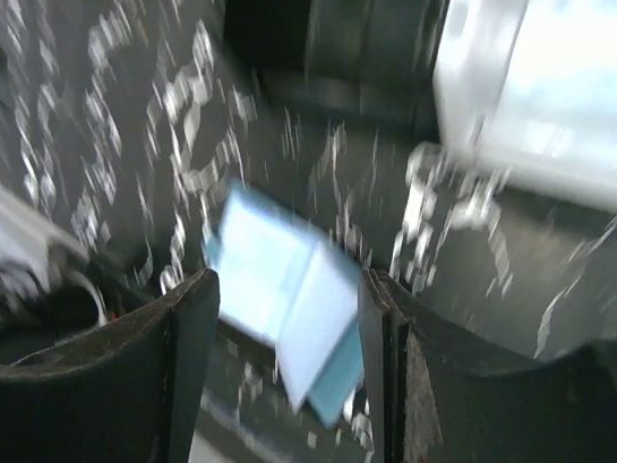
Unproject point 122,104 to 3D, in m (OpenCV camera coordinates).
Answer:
(-0.167, -0.114, 0.398)

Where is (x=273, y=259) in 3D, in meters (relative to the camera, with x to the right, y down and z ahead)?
(-0.025, 0.020, 0.319)

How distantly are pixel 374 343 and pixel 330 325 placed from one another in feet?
0.592

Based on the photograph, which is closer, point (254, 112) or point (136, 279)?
point (254, 112)

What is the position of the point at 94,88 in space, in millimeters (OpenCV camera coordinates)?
(-202, -135, 417)

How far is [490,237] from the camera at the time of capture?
244 millimetres

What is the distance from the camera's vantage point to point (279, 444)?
0.386 m

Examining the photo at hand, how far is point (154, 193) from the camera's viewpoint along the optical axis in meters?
0.401

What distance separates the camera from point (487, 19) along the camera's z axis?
0.172 meters

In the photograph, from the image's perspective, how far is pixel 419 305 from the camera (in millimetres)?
107

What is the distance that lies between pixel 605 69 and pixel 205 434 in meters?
0.434

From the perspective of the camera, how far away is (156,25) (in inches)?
13.85

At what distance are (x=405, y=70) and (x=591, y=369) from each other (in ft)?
0.775

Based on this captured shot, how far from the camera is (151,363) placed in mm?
79

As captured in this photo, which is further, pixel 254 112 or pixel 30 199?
pixel 30 199

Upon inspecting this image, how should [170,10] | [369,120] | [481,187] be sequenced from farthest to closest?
[170,10], [369,120], [481,187]

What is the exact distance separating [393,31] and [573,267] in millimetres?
158

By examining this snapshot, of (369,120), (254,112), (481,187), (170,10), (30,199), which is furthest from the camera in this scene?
(30,199)

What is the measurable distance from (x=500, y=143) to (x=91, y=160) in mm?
397

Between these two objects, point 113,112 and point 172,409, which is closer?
point 172,409

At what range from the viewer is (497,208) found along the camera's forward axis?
0.782ft

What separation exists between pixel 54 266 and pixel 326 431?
1.262 feet

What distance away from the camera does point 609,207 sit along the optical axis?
0.686ft
